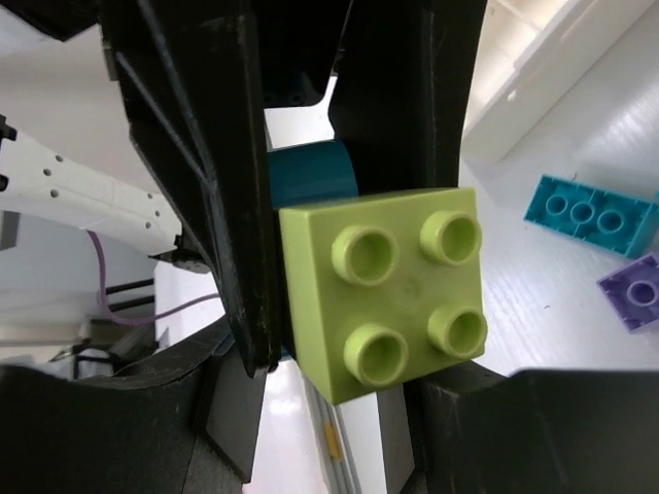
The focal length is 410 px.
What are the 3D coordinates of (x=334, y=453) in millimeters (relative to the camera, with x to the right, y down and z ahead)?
(-5, 217, 417)

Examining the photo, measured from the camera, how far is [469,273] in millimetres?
68

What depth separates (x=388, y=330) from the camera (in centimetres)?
6.4

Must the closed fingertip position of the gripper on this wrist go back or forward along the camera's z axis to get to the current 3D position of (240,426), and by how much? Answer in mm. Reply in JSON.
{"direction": "back", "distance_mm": 51}

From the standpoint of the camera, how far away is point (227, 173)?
2.56 inches

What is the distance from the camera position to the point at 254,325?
0.074 meters

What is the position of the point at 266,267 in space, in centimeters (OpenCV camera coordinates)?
(-1.3, 0.4, 7.1)

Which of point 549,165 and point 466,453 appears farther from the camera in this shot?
point 549,165

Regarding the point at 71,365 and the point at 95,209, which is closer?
the point at 95,209

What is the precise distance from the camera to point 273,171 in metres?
0.100

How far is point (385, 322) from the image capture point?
0.065m

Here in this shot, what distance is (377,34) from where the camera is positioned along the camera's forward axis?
0.090 m

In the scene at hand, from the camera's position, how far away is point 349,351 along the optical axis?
0.062 m

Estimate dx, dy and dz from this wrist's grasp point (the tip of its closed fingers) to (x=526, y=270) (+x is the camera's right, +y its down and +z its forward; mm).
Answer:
(136, -1, 129)

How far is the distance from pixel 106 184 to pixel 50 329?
286.9 centimetres

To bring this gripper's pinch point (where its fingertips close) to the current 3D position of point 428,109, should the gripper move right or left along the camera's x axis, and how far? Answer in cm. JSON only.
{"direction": "right", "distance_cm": 2.4}

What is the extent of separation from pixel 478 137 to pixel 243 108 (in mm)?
235

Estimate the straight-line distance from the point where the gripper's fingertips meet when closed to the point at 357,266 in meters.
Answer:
0.089

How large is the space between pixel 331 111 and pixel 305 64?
1.5 cm

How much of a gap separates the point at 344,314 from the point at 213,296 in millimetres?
696

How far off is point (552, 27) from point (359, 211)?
0.224m

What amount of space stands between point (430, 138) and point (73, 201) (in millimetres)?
394

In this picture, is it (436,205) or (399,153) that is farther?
(399,153)

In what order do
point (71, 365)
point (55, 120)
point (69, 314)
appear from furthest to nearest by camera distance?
point (69, 314), point (71, 365), point (55, 120)

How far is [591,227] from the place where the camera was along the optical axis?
0.232m

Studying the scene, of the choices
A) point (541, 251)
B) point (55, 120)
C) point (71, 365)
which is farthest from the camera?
point (71, 365)

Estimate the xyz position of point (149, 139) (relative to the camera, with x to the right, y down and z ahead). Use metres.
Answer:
(-0.047, -0.026, 0.101)
